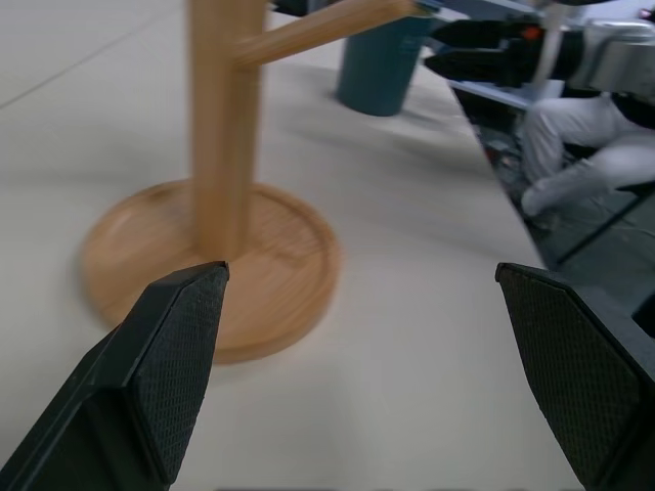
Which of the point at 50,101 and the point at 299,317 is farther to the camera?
the point at 50,101

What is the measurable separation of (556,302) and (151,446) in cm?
7.6

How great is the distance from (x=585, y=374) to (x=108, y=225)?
0.668ft

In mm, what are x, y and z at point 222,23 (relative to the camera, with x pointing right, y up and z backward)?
(-35, 74, -132)

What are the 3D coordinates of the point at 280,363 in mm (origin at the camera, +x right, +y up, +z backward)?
(-20, -51, -175)

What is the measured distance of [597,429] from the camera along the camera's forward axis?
0.07 metres

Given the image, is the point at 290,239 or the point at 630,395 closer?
the point at 630,395

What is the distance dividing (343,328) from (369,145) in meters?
0.21

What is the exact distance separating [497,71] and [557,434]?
0.39 metres

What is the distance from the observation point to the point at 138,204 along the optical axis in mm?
215

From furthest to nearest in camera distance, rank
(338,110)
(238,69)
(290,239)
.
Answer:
(338,110)
(290,239)
(238,69)

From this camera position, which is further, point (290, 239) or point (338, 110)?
point (338, 110)

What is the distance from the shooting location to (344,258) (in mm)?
237

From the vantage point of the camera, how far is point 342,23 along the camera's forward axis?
4.23 inches

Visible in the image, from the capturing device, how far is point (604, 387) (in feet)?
0.21

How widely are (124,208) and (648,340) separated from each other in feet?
0.72

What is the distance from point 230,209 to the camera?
0.18 m

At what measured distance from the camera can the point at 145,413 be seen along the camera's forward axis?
60 mm

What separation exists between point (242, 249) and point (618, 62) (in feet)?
1.19

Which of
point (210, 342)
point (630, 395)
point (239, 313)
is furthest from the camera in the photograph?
point (239, 313)

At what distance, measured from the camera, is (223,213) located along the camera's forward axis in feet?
0.58

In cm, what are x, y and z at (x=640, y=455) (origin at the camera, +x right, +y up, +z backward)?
(4.7, -3.1, -6.0)

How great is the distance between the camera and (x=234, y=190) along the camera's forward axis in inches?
6.76
